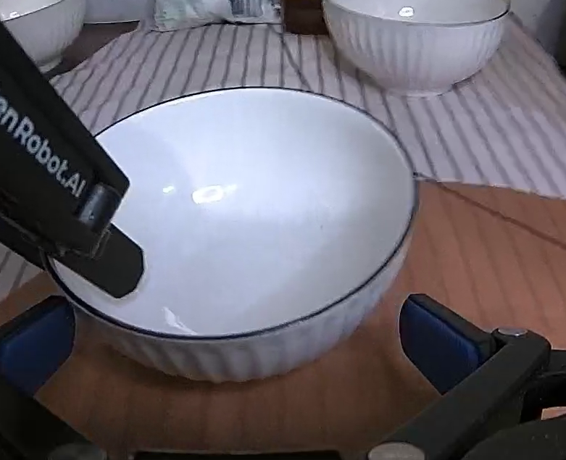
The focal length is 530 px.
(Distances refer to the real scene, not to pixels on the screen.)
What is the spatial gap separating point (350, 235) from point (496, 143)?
15.3 centimetres

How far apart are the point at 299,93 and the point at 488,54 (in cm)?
17.2

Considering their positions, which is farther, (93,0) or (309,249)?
(93,0)

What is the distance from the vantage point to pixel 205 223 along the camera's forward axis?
198 mm

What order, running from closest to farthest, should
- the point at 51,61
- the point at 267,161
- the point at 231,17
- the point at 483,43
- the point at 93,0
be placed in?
the point at 267,161
the point at 483,43
the point at 51,61
the point at 231,17
the point at 93,0

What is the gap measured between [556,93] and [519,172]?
10.7 centimetres

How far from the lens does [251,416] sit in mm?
167

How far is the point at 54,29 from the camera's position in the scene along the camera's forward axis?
0.346 m

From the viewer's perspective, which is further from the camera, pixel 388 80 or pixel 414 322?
pixel 388 80

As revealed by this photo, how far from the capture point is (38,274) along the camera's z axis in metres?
0.214

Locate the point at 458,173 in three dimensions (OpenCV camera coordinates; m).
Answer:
(0.091, -0.028, 0.267)

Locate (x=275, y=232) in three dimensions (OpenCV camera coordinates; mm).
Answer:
(-3, 1, 194)

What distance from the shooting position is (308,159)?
0.630 ft

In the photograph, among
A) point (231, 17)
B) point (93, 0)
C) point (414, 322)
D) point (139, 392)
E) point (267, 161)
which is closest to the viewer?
point (414, 322)

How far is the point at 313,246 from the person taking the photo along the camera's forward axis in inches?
7.35

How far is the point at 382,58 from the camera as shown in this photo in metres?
0.294

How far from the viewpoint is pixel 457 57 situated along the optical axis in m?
0.284

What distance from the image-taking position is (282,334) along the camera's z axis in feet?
0.386

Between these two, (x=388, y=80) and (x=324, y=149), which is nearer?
(x=324, y=149)

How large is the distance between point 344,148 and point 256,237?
45 mm

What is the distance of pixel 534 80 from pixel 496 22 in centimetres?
9.0

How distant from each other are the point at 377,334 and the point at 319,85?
0.200 m

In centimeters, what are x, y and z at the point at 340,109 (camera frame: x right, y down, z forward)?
(2.0, -4.1, 18.0)
